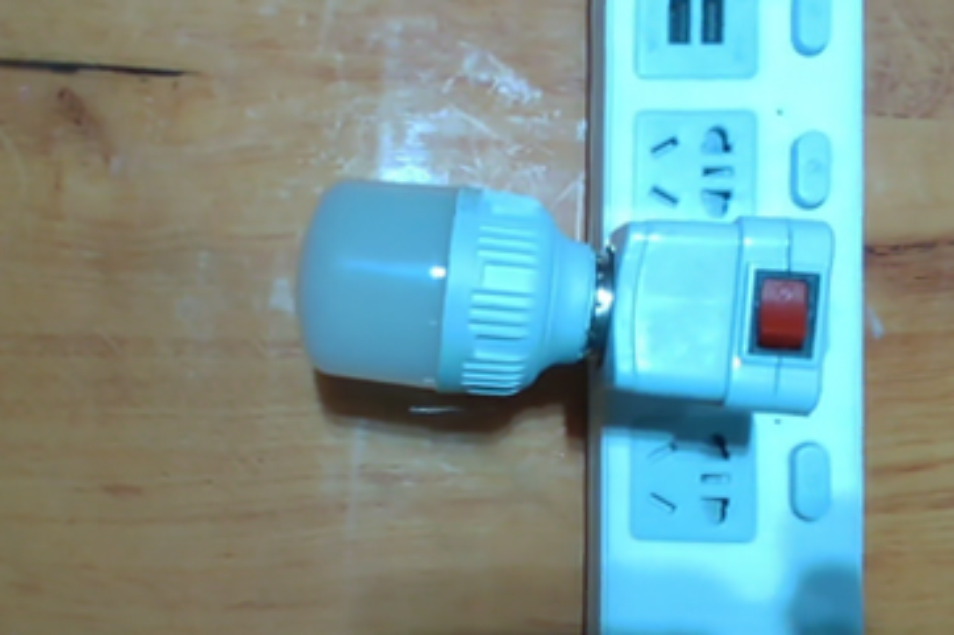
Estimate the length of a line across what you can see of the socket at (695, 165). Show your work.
Actual size: about 3.1 cm
Edges: (639, 165), (755, 165)
Apparent size = 755 - 639 = 116 px
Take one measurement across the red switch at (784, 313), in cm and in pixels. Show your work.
Actual size: about 1.6 cm
Edges: (784, 277), (784, 351)
Apparent size = 351 - 277 = 74 px
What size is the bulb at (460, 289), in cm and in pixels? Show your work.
Actual size: about 6.9 cm
Edges: (298, 277), (595, 300)
Apparent size = sqrt((595 - 298)^2 + (300 - 277)^2) = 298 px
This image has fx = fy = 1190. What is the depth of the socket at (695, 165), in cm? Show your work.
Depth = focal length * actual size / apparent size = 1190 * 3.1 / 116 = 31.8 cm
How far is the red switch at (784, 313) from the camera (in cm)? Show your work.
Depth = focal length * actual size / apparent size = 1190 * 1.6 / 74 = 25.7 cm
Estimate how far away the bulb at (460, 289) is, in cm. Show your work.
Depth = focal length * actual size / apparent size = 1190 * 6.9 / 298 = 27.6 cm
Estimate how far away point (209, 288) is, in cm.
35.9
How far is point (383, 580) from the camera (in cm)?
35.6
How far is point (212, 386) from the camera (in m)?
0.358
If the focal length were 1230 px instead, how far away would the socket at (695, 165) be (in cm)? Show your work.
Depth = focal length * actual size / apparent size = 1230 * 3.1 / 116 = 32.9 cm
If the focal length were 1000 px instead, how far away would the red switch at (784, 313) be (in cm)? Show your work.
Depth = focal length * actual size / apparent size = 1000 * 1.6 / 74 = 21.6 cm
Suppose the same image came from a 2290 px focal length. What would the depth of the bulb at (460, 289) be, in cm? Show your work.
Depth = focal length * actual size / apparent size = 2290 * 6.9 / 298 = 53.0 cm
